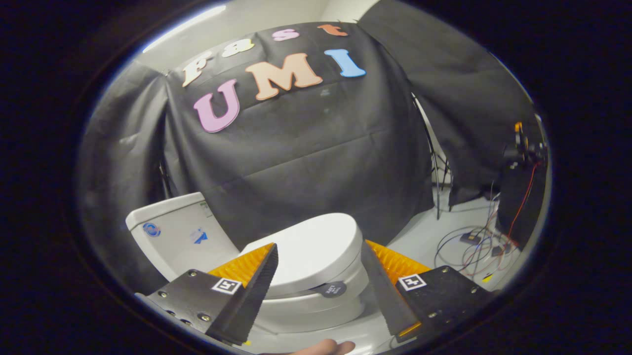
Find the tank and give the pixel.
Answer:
[172, 232]

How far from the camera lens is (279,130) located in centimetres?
74.6

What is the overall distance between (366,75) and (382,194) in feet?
2.644

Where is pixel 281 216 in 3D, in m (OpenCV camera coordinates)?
(-0.198, 0.193, 0.799)

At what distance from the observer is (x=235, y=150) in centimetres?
73.2

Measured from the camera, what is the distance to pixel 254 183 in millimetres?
768

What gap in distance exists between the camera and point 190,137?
68.2 centimetres

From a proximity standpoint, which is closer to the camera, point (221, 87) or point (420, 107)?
point (221, 87)

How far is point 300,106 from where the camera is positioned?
2.413ft

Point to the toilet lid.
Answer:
[316,249]

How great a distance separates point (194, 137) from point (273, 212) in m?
0.691

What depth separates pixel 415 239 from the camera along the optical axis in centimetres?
79.9

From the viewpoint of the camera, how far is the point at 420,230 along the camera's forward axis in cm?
86.0

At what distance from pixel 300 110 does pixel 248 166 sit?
42.0 centimetres

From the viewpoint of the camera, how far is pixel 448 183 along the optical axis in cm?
101.4

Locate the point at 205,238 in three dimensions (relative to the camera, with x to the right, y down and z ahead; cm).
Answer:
(-39.4, 21.5, 42.5)

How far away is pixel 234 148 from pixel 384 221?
931mm

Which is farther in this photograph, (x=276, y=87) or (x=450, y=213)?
(x=450, y=213)
